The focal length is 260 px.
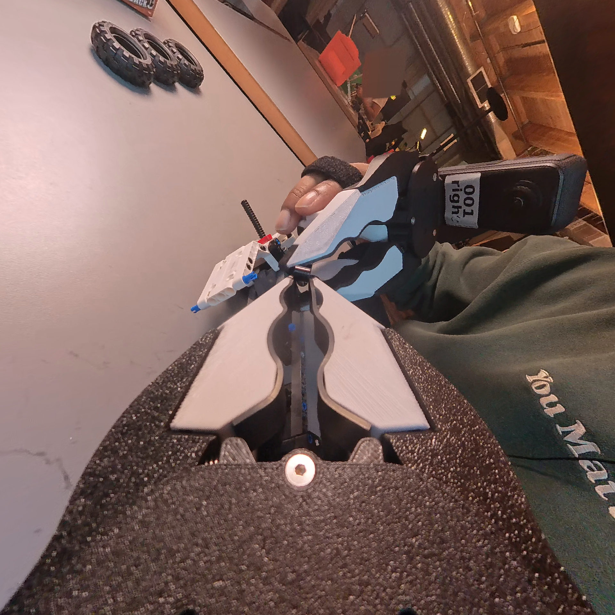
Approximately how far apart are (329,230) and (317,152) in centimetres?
57.0

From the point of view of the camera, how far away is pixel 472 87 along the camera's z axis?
177.97 inches

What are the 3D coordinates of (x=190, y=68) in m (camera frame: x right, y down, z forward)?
(-0.160, -0.328, 0.354)

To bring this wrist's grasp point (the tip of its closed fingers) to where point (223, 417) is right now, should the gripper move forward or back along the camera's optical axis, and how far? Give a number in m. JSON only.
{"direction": "back", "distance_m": 0.087}

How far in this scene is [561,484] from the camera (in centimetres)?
19.9

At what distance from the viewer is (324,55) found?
2330 mm

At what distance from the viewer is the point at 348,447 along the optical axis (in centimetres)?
7.4

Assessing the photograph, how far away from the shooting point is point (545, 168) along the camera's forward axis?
0.147m

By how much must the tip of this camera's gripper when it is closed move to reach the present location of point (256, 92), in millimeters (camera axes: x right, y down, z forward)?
(-103, -420, 369)

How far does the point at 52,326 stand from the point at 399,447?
0.185 meters

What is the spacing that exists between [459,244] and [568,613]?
3.575m

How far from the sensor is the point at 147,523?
45 millimetres

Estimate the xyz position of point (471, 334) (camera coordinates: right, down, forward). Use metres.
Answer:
(0.210, 0.034, 0.331)

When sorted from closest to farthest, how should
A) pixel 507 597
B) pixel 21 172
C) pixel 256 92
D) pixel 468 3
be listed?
1. pixel 507 597
2. pixel 21 172
3. pixel 256 92
4. pixel 468 3

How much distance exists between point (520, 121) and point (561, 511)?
23.519ft

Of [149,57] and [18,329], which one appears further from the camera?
[149,57]

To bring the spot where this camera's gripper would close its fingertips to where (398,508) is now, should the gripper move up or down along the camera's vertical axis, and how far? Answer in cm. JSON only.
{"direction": "down", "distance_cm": 5.1}

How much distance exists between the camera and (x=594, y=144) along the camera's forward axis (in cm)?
310.5

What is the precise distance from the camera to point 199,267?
0.239 metres

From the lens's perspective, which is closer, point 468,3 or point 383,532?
point 383,532

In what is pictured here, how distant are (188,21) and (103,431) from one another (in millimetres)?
678

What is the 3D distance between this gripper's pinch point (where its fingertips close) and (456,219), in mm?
146

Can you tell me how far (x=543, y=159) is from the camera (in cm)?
15.1

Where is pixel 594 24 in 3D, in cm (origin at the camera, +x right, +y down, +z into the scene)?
(281.8, -277.1, 252.9)

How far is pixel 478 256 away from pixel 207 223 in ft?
1.270

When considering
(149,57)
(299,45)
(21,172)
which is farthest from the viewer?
(299,45)
